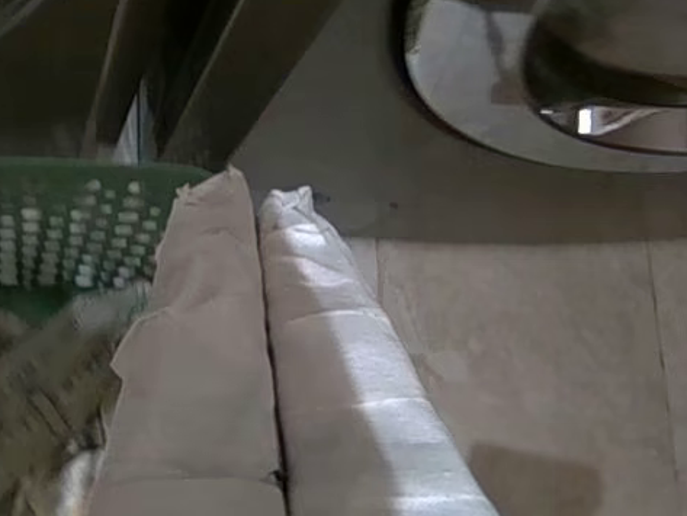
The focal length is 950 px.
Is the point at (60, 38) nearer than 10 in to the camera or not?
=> no
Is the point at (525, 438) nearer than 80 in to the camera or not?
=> yes
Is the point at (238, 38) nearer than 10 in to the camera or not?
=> no
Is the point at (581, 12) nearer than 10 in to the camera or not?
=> no
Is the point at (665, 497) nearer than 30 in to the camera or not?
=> no
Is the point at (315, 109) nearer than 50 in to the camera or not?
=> yes
